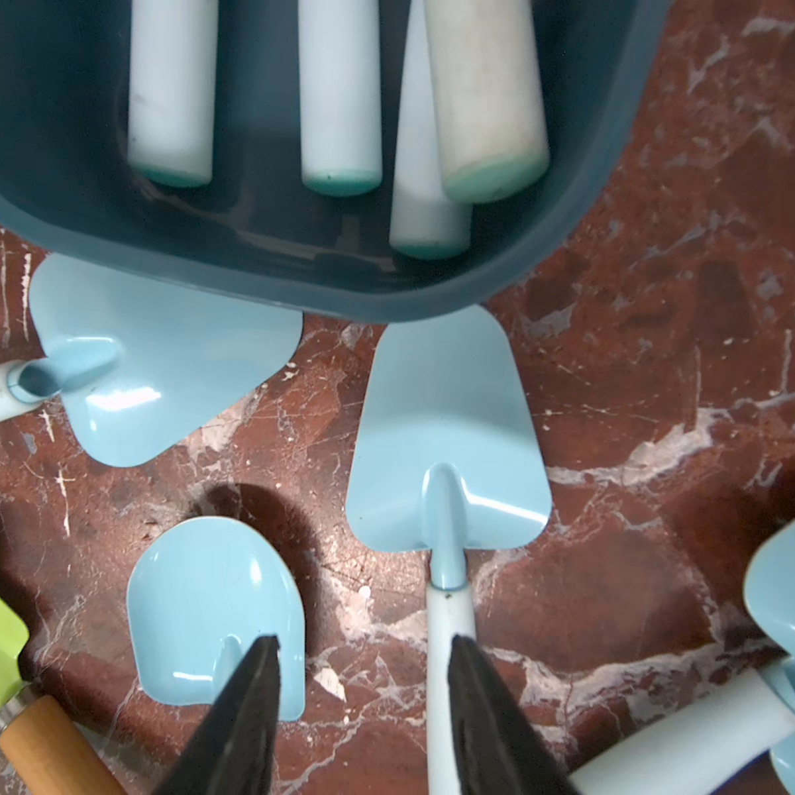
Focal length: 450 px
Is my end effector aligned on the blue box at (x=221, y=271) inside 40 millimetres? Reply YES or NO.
NO.
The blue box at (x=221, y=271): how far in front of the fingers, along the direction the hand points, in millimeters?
About 41 millimetres.
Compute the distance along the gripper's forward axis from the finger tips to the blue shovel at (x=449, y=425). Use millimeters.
About 76 millimetres.
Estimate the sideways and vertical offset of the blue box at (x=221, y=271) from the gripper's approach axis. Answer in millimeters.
Left 33 millimetres / up 67 millimetres.
